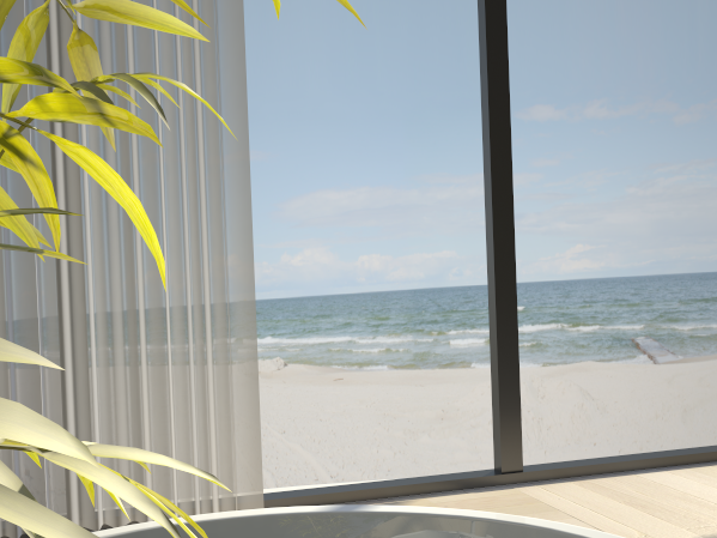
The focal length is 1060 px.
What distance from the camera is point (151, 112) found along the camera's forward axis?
115 inches

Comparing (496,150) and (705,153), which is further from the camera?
(705,153)

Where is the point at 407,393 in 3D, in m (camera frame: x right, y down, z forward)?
(0.64, 1.63, 13.93)

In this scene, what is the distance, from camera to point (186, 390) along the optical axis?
296 cm

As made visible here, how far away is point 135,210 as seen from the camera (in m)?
0.52

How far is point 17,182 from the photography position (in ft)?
9.32

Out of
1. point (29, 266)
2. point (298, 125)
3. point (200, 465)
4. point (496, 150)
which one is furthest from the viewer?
point (298, 125)

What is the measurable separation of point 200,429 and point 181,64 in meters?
1.04

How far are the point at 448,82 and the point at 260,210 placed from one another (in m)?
2.99

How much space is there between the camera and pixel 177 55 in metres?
2.94

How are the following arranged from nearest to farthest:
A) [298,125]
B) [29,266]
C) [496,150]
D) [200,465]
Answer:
[29,266], [200,465], [496,150], [298,125]

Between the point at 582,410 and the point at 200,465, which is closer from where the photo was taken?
the point at 200,465

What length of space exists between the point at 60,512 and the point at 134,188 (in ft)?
2.96

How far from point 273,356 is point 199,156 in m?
10.8

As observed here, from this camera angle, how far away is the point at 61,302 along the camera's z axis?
2843 mm

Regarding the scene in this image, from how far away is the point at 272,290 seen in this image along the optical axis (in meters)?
13.6

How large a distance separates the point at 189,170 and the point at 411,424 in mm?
11261

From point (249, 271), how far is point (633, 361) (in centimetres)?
1180

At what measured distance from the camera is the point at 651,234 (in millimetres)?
14010

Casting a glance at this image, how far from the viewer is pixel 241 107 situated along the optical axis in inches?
118

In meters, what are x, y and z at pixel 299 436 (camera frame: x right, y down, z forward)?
(-0.76, 2.17, 13.72)

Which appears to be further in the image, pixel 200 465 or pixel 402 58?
pixel 402 58

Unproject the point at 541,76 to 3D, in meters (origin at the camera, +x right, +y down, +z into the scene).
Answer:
(2.41, -2.53, 13.97)
